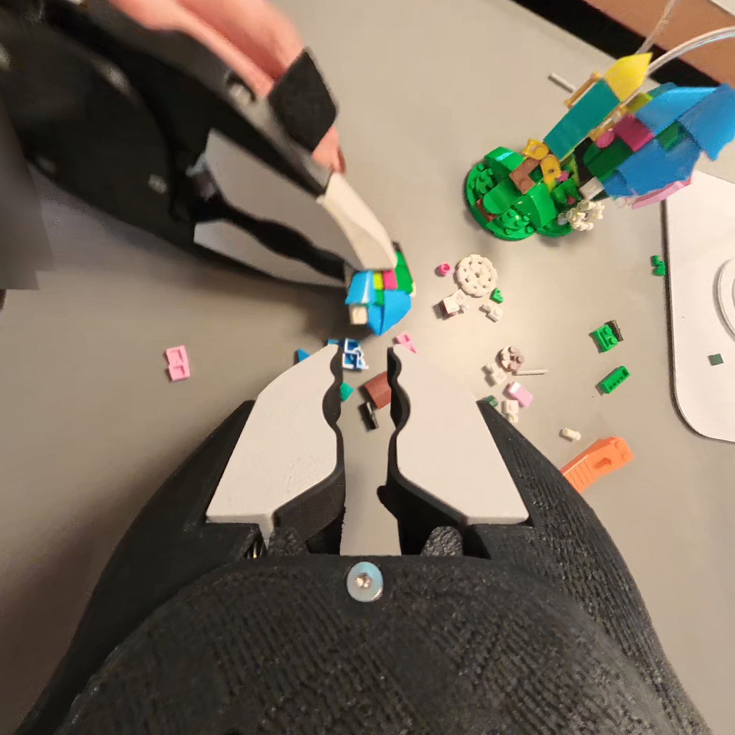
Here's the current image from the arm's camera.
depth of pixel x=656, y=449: 214 millimetres
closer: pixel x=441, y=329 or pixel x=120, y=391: Pixel x=120, y=391
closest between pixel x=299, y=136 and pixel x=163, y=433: Pixel x=299, y=136
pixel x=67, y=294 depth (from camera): 156 millimetres
